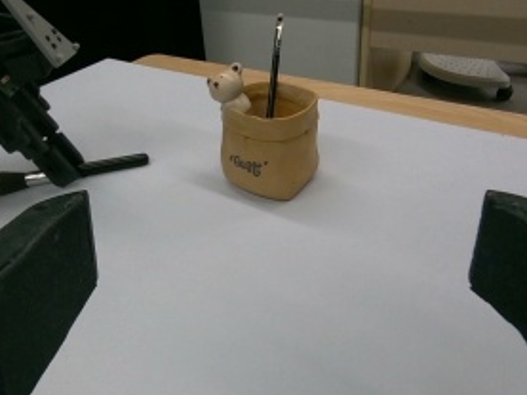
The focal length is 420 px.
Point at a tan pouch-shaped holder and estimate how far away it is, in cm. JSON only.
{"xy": [269, 147], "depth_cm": 31.4}
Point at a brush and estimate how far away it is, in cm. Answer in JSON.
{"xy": [12, 183], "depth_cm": 39.7}
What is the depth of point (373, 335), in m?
0.23
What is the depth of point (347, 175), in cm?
36.6
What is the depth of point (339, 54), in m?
1.56
